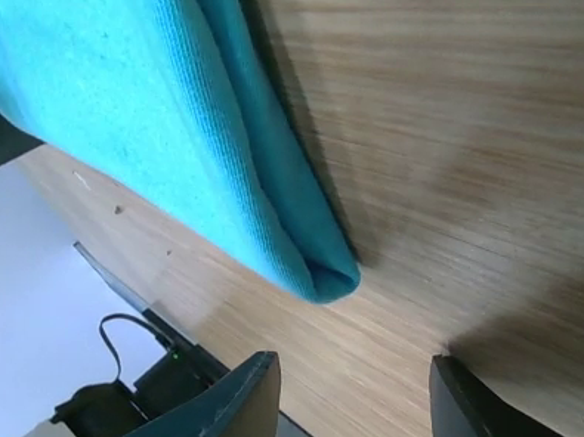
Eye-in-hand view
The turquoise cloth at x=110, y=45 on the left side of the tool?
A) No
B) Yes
B
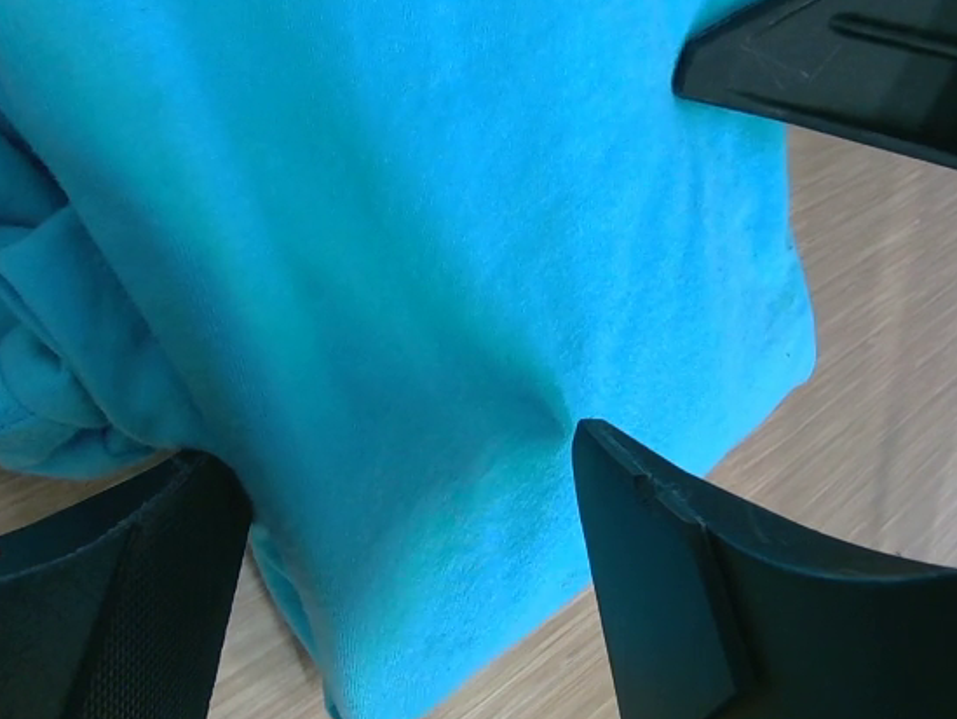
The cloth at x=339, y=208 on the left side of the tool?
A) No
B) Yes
B
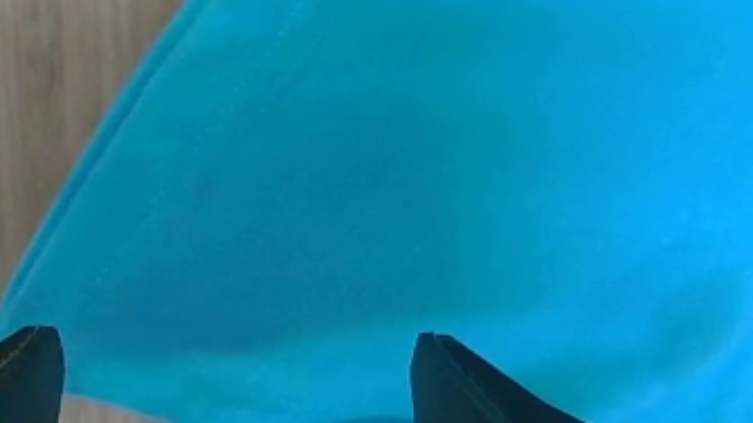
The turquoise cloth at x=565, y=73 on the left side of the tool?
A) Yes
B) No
B
